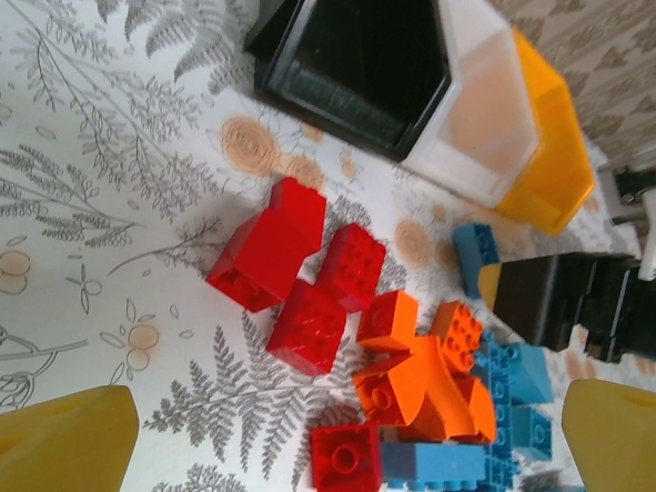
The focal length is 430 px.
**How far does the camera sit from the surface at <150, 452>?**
183 millimeters

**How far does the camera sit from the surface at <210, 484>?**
193 millimeters

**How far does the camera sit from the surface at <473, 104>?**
420 millimeters

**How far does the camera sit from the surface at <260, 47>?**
278 millimeters

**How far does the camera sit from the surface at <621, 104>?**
713 millimeters

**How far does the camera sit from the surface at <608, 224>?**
680 millimeters

